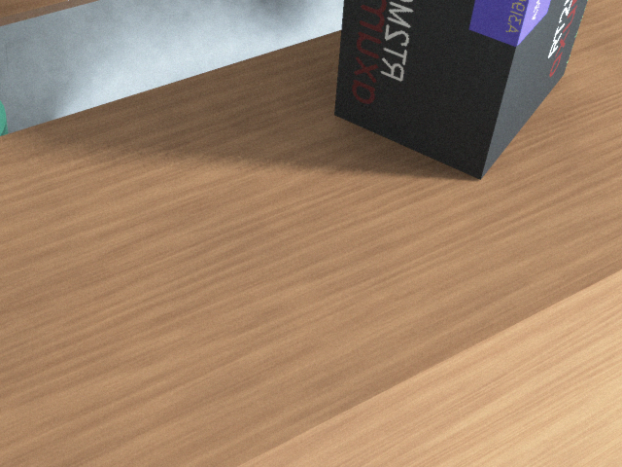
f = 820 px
the spot at (500, 108)-the spot at (139, 423) closer to camera = spot at (139, 423)
closer to viewer the spot at (311, 339) vs the spot at (438, 138) = spot at (311, 339)
the spot at (287, 30) minus the spot at (322, 100) depth (m) = 0.184
range to the spot at (280, 302) (m) = 0.279
